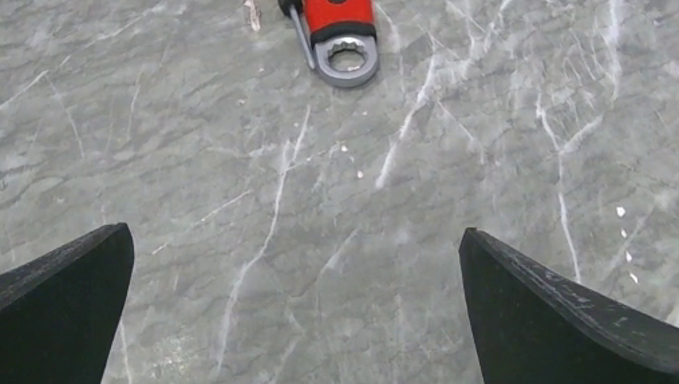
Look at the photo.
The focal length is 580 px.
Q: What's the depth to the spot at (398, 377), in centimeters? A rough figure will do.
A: 22 centimeters, roughly.
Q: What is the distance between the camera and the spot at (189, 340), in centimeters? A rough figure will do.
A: Around 23 centimeters.
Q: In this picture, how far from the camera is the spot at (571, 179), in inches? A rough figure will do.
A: It's roughly 10 inches from the lens.
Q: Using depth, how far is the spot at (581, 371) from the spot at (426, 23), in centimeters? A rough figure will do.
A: It's about 25 centimeters.
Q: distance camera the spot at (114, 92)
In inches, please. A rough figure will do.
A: Roughly 12 inches.
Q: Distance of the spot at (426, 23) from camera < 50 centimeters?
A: Yes
